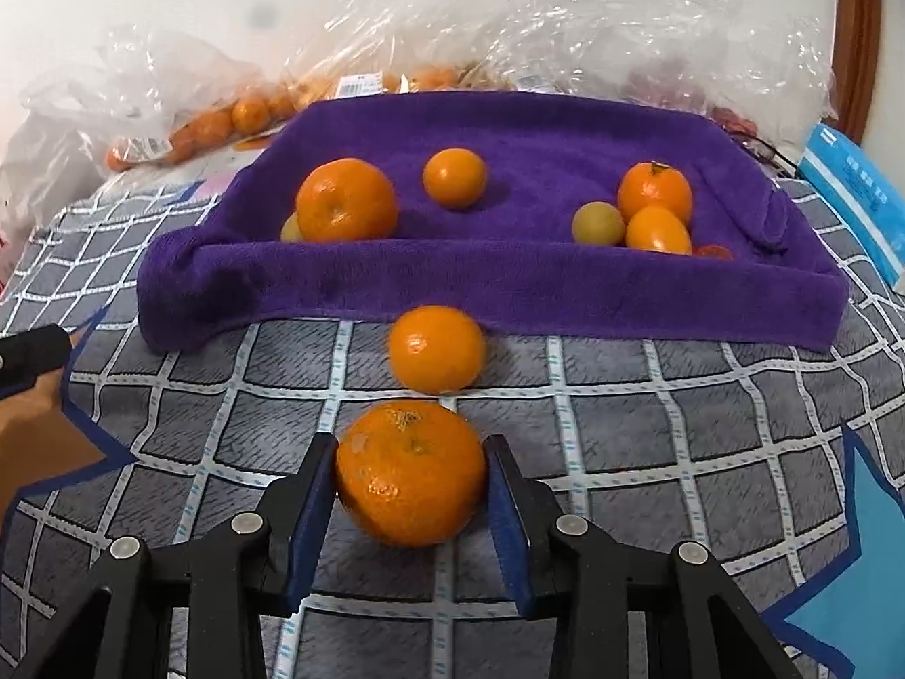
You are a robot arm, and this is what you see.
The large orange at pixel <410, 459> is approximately 3.8 centimetres in width.
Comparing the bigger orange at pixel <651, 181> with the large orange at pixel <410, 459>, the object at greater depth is the bigger orange.
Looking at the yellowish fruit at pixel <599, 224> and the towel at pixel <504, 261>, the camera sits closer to the towel.
